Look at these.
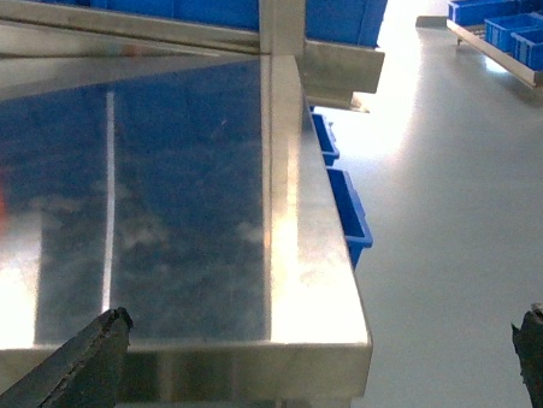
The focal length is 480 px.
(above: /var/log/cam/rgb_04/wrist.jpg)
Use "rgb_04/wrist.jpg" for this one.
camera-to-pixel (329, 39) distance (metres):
0.779
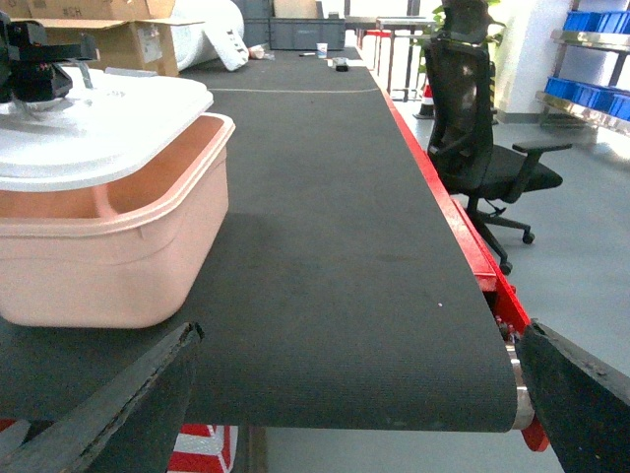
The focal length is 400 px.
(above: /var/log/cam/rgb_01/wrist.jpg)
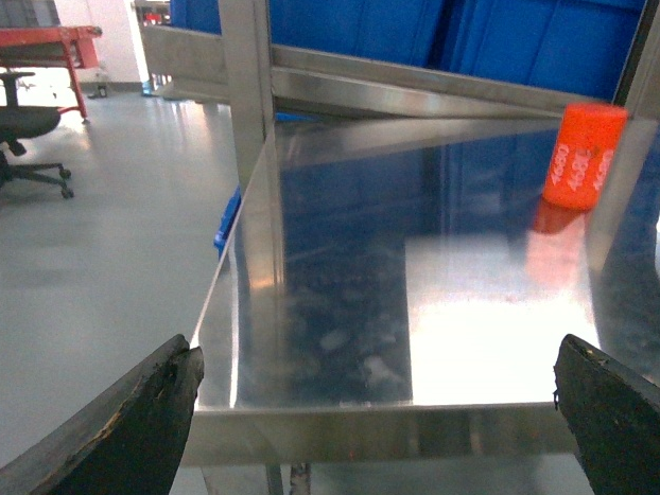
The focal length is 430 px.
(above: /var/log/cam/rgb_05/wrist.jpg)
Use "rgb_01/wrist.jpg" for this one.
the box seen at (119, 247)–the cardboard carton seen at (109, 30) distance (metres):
1.080
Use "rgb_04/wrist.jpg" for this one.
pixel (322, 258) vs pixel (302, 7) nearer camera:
pixel (322, 258)
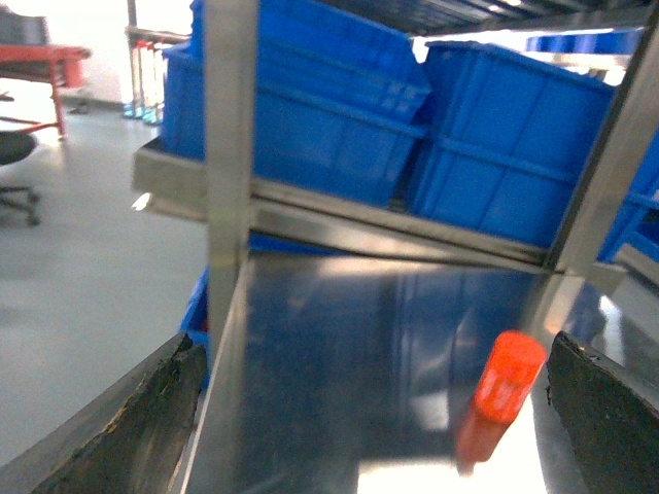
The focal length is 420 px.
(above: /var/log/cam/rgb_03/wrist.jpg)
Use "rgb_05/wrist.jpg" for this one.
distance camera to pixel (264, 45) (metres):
0.620
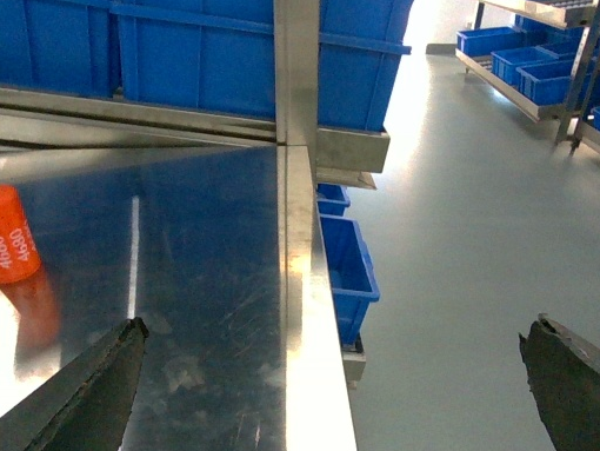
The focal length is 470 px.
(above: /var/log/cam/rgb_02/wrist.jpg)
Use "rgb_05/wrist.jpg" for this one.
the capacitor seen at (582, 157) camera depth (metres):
0.360
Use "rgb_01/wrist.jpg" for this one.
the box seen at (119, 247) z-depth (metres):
0.323
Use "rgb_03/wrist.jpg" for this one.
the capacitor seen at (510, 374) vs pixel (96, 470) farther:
capacitor seen at (510, 374)
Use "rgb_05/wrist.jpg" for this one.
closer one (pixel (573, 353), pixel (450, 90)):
pixel (573, 353)
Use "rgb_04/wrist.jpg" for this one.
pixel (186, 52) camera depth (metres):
0.717
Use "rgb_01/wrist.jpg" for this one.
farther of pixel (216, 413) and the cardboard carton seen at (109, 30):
cardboard carton seen at (109, 30)
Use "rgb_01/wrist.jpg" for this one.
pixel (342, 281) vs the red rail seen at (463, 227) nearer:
pixel (342, 281)
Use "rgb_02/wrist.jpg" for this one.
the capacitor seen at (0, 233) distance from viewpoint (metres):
0.423
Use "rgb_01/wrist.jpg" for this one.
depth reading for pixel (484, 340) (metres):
0.394
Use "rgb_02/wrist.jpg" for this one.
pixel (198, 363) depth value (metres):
0.368
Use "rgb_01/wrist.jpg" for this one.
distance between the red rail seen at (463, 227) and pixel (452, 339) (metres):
0.254
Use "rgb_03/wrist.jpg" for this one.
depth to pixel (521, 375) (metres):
0.393
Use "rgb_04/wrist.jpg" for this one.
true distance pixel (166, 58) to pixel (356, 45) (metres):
0.304
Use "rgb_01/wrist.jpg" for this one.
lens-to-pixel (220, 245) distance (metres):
0.543
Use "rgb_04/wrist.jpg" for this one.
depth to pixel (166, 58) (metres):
0.697
